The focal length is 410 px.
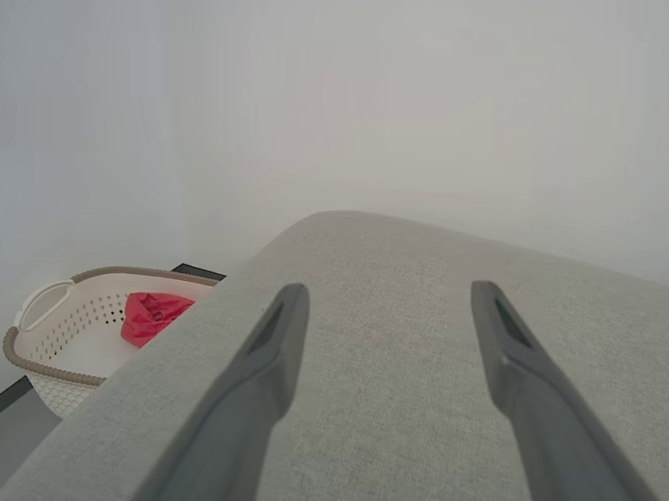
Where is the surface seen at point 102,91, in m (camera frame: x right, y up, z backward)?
(-0.356, 0.247, -0.670)

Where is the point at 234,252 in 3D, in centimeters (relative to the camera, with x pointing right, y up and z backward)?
(-21.2, -0.2, -92.6)

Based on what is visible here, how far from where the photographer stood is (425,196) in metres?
0.692

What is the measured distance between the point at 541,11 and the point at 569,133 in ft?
0.575

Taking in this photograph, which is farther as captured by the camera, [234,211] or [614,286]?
[234,211]

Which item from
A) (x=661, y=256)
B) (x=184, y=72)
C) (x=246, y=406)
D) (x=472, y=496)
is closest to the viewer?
(x=246, y=406)

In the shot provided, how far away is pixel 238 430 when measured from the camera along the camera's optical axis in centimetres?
7.0

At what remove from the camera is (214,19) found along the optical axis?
666 mm

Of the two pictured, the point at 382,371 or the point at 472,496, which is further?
the point at 382,371

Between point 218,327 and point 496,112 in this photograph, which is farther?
point 496,112

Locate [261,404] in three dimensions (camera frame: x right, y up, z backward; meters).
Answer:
(-0.013, -0.027, -0.078)

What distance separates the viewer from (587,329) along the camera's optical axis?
0.335 m

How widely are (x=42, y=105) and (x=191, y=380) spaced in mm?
499

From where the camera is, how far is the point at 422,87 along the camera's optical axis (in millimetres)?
601

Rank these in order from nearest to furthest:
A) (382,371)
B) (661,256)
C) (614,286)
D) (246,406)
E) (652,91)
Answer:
1. (246,406)
2. (382,371)
3. (614,286)
4. (652,91)
5. (661,256)

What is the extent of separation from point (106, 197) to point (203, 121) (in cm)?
20.8

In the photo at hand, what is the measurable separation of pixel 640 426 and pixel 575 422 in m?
0.277

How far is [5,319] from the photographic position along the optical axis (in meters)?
0.636

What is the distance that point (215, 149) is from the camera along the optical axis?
0.802m

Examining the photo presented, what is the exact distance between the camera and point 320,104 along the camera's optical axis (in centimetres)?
67.8

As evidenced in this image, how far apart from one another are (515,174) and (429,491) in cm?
51.3

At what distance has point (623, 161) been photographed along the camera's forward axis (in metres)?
0.546

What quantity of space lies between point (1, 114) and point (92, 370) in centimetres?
38.2
